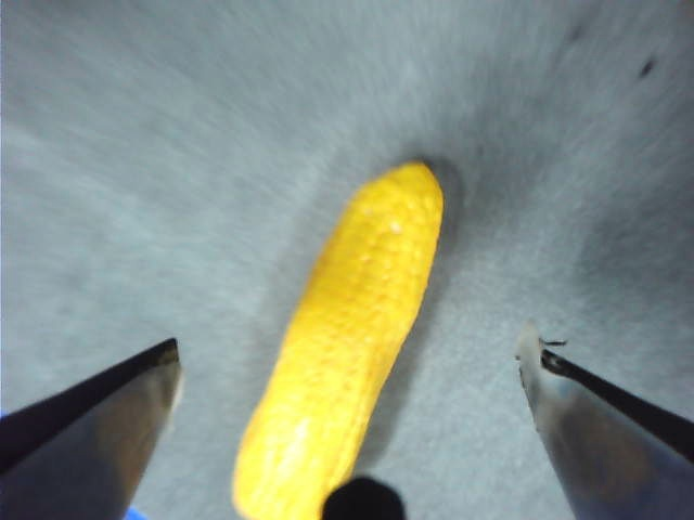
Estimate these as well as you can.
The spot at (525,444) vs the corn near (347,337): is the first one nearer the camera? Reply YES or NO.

NO

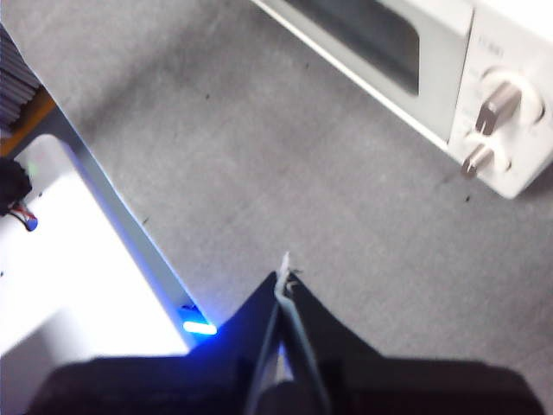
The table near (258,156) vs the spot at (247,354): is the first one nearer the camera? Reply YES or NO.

NO

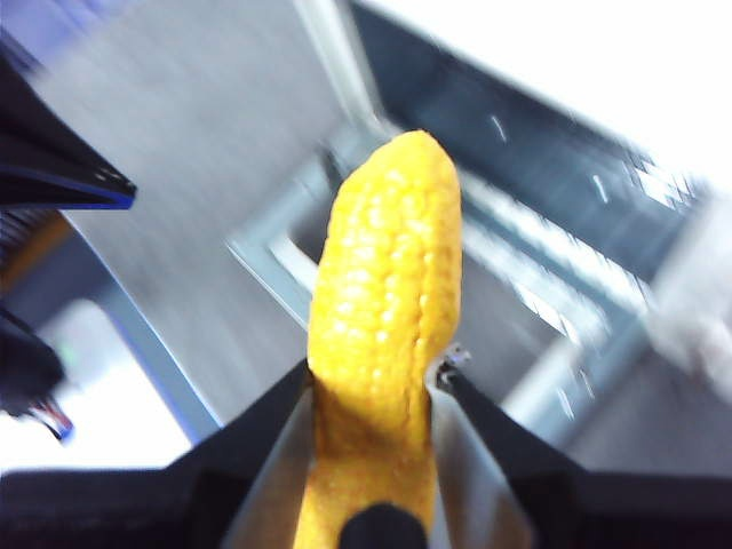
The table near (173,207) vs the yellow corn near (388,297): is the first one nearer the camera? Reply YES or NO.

NO

